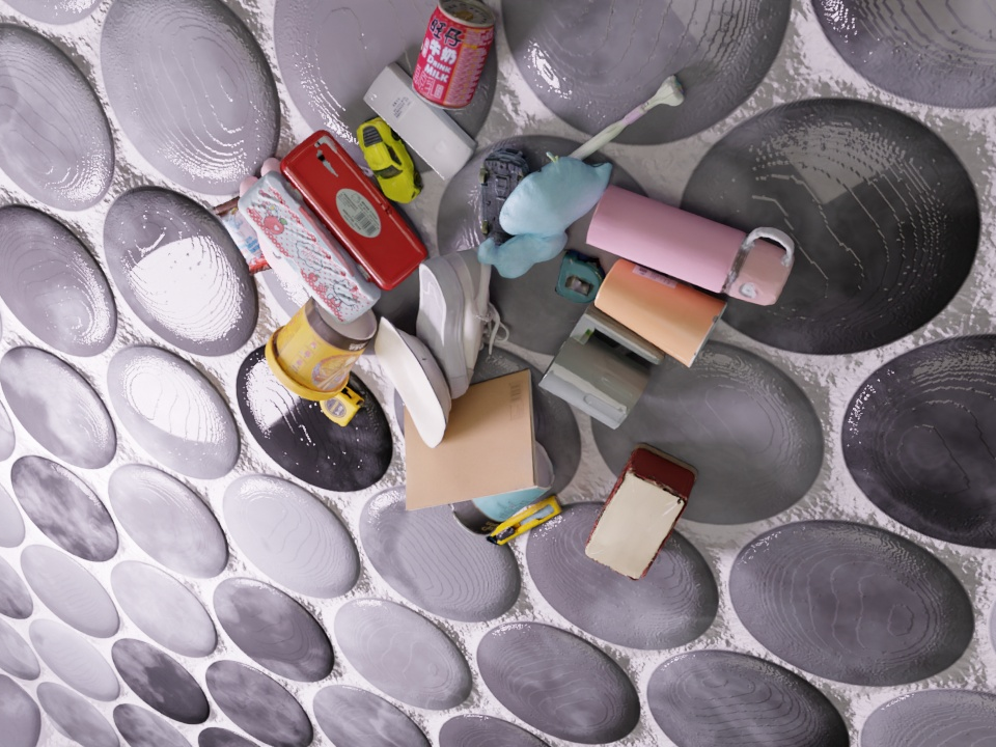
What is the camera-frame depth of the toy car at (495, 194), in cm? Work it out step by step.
Opposite edges: (513, 147), (485, 237)
Real size across the line of sight ≈ 10.3 cm
Apparent size = √((513 - 485)² + (237 - 147)²) = 94 px
Focal length ≈ 950 px
Distance from the camera = focal length · real size / apparent size = 950 · 10.3 / 94 = 104.1 cm
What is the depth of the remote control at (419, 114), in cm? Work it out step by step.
Opposite edges: (375, 78), (463, 166)
Real size across the line of sight ≈ 13.8 cm
Apparent size = √((463 - 375)² + (166 - 78)²) = 124 px
Distance from the camera = focal length · real size / apparent size = 950 · 13.8 / 124 = 105.7 cm
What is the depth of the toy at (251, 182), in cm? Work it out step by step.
Opposite edges: (266, 158), (286, 281)
Real size across the line of sight ≈ 15.7 cm
Apparent size = √((286 - 266)² + (281 - 158)²) = 125 px
Distance from the camera = focal length · real size / apparent size = 950 · 15.7 / 125 = 119.3 cm
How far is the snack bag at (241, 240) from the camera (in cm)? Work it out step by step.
Opposite edges: (224, 202), (256, 273)
Real size across the line of sight ≈ 10.4 cm
Apparent size = √((256 - 224)² + (273 - 202)²) = 78 px
Distance from the camera = focal length · real size / apparent size = 950 · 10.4 / 78 = 126.7 cm
